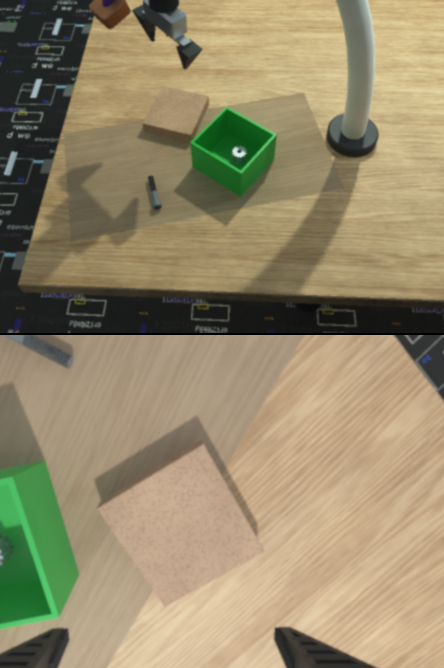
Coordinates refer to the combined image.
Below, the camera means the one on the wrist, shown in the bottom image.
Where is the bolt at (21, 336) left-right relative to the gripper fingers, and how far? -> It comes to 102 millimetres left.
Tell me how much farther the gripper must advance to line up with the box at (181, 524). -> About 150 millimetres, forward only.
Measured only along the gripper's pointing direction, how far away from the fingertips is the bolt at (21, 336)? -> Close to 159 millimetres.
